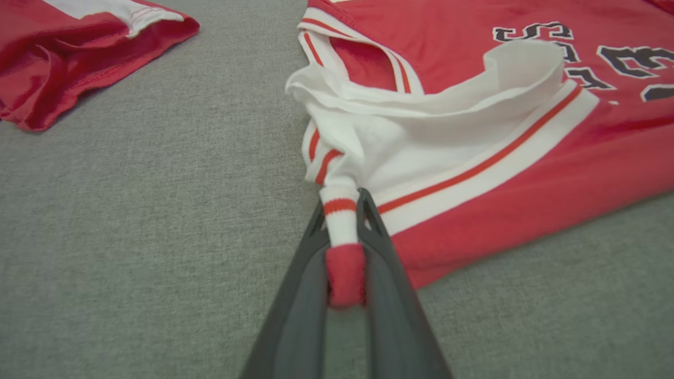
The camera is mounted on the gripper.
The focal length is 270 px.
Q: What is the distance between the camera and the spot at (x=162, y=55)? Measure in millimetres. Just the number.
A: 197
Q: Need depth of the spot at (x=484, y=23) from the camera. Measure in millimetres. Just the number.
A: 206
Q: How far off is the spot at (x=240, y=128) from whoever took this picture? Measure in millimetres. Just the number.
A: 152
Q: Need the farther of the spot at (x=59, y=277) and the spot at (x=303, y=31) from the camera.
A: spot at (x=303, y=31)
